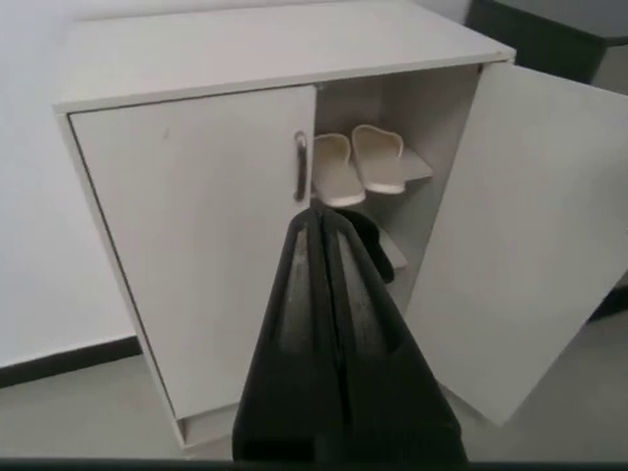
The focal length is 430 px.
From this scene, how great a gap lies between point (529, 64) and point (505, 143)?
0.206m

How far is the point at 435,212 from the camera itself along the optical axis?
2.544 feet

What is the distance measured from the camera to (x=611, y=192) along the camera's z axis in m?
0.546

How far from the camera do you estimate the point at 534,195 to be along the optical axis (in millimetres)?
616

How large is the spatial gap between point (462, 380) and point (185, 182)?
69.6cm

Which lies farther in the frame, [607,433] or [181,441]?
[607,433]

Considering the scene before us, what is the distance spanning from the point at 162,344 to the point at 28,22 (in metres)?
0.509

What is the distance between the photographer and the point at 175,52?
48.5 centimetres

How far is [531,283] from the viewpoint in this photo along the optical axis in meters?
0.678

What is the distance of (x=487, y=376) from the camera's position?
82.7cm

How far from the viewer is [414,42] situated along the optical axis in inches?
21.82

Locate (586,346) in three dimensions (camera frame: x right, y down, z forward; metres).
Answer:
(0.797, 0.325, 1.291)

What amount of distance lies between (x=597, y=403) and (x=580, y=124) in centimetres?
96.6

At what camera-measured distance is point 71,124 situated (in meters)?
0.390

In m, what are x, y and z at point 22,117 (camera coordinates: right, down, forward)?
(-0.464, -0.189, 0.647)

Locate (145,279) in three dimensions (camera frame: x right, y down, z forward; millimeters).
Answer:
(-223, 58, 550)

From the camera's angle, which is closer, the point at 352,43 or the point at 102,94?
the point at 102,94

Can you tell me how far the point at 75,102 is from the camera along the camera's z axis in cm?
37.7

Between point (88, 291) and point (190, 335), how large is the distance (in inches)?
15.55

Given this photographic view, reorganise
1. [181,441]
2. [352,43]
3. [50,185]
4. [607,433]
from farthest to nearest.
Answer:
[607,433]
[181,441]
[50,185]
[352,43]

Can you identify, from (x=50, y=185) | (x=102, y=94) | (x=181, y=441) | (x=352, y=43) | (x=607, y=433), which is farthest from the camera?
(x=607, y=433)

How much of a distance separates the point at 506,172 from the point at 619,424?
92.9cm
